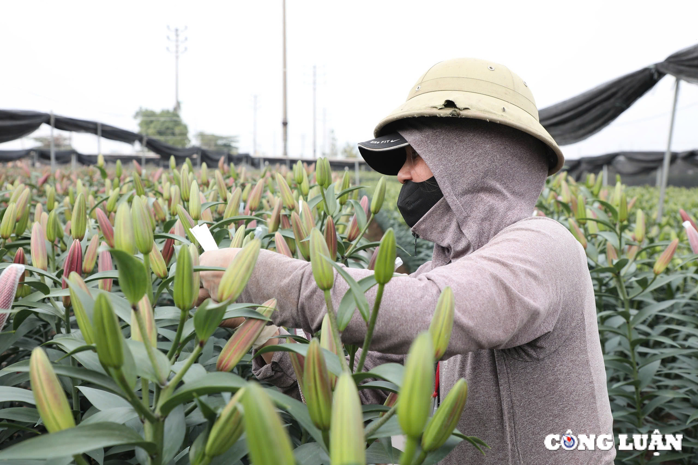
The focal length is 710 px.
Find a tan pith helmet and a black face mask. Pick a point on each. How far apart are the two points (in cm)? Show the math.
Tan pith helmet: at (470, 102), depth ≈ 102.4 cm
Black face mask: at (418, 199), depth ≈ 109.8 cm
Offset across the image ≈ 15.2 cm
Depth offset = 109.8 - 102.4 = 7.4 cm
Distance = sqrt(offset across the image^2 + depth offset^2) = sqrt(15.2^2 + 7.4^2) = 16.9 cm
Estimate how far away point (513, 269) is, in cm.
85.2
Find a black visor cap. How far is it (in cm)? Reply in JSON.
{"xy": [385, 153], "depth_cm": 120.5}
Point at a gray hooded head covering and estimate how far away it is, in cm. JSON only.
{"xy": [475, 180], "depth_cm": 104.4}
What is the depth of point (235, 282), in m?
0.713
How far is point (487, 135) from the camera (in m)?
1.046
